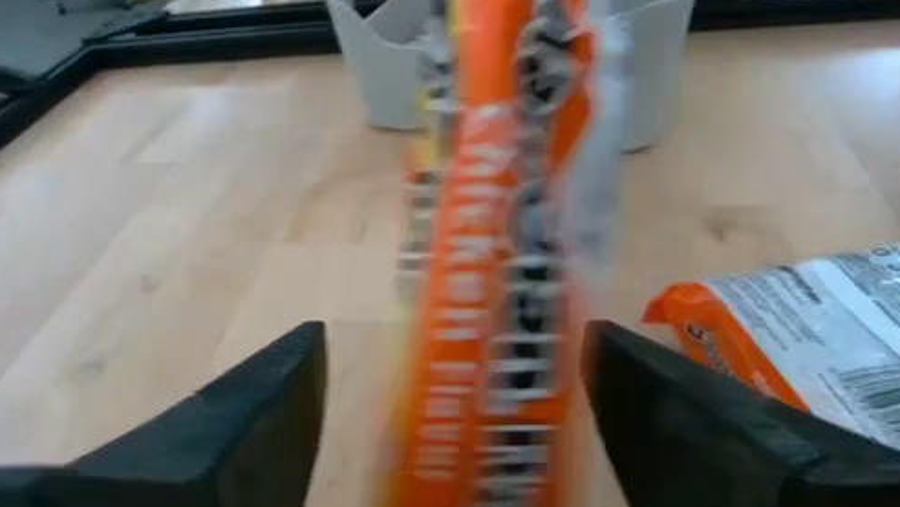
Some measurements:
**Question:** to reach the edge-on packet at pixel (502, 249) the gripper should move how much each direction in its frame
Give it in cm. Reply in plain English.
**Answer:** Move the gripper 0.4 cm to the right, 2.7 cm up and 1.5 cm back.

